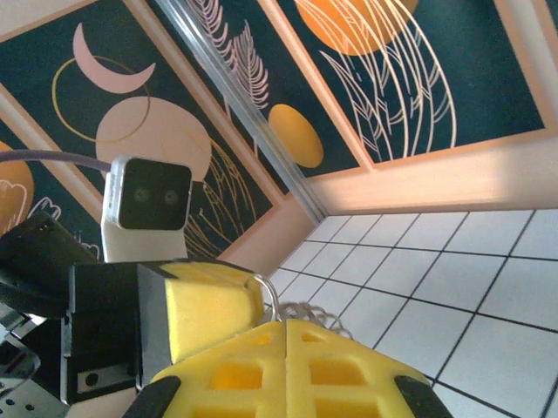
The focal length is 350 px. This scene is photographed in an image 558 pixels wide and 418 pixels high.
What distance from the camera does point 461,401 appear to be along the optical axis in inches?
13.62

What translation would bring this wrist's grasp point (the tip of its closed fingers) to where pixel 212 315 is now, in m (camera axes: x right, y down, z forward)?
(-0.029, 0.007, 0.046)

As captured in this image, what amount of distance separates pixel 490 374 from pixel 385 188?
1.450ft

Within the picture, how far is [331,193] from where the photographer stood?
89.5 centimetres

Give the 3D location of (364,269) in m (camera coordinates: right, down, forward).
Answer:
(0.158, 0.105, 0.632)

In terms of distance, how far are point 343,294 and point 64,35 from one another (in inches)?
30.05

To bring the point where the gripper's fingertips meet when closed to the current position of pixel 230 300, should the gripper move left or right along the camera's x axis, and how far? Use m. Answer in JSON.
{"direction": "left", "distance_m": 0.022}

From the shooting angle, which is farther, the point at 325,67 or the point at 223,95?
the point at 223,95

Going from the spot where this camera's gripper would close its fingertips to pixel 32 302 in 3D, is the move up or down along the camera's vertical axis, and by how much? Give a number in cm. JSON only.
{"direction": "down", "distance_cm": 2.3}

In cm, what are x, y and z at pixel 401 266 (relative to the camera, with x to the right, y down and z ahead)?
(20.5, 9.1, 57.3)

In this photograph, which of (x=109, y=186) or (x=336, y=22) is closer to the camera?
(x=109, y=186)

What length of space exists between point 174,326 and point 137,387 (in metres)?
0.063

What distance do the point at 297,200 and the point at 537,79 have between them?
0.617 m

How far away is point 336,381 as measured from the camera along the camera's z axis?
0.233ft

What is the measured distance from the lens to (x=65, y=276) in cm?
22.8

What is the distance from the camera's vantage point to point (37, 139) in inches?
26.70

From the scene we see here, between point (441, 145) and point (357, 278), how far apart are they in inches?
10.55

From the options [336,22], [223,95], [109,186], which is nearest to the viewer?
[109,186]

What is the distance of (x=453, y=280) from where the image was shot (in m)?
0.480

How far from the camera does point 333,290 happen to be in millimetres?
637

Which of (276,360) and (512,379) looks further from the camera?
(512,379)

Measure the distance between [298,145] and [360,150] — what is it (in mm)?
193

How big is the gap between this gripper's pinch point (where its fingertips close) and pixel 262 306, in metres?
0.052

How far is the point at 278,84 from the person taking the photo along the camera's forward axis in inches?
29.76

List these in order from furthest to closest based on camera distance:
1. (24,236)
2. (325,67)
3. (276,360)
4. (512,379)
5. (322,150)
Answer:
(322,150)
(325,67)
(512,379)
(24,236)
(276,360)

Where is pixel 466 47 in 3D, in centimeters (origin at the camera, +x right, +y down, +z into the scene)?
(24.4, -21.6, 44.5)

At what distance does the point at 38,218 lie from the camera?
0.234 metres
